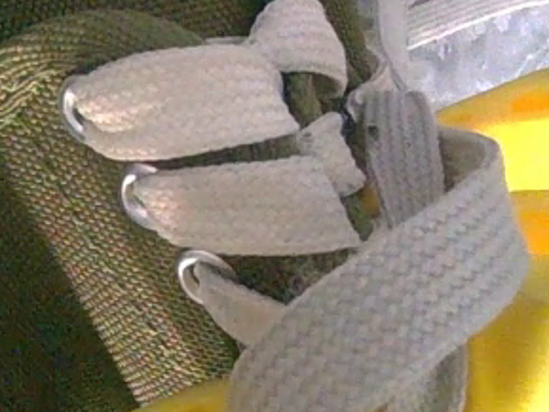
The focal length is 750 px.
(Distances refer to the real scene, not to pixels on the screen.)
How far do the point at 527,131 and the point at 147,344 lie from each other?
0.066 metres

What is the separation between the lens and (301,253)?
8.0cm

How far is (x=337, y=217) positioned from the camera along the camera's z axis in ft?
0.263

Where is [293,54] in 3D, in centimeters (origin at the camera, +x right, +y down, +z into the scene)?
(0.2, -1.7, 8.3)

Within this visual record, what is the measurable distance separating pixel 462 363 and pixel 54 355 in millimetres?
52

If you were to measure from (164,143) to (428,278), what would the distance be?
30 millimetres

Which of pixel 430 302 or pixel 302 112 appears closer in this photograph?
pixel 430 302

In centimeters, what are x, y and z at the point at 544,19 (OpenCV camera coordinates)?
(9.4, -6.5, 26.0)

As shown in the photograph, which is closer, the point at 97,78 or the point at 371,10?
the point at 97,78

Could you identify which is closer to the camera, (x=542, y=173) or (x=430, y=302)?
(x=430, y=302)

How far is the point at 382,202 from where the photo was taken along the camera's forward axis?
0.286ft

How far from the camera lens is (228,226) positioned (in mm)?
79

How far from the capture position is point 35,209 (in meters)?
0.090

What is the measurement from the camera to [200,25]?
0.101m

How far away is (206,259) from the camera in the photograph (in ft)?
0.283

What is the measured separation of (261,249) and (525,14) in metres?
0.202

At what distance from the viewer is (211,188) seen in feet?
0.259

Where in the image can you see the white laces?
[369,318]
